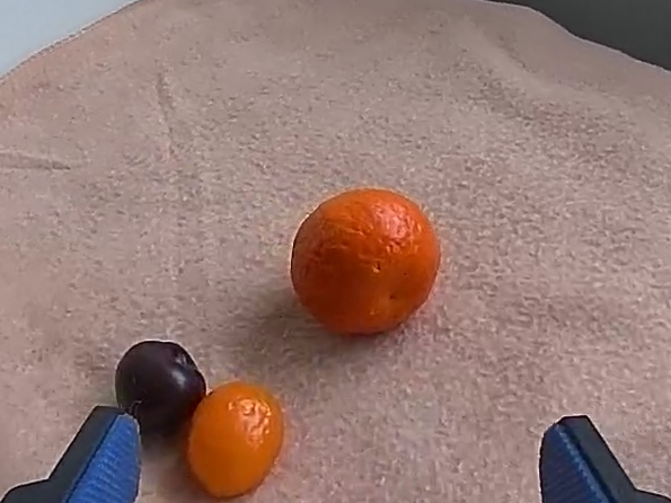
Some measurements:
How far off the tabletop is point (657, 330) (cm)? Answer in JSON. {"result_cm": 0.0}
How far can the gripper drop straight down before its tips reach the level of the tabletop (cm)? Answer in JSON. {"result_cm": 3.8}
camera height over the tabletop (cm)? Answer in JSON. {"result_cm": 15.5}
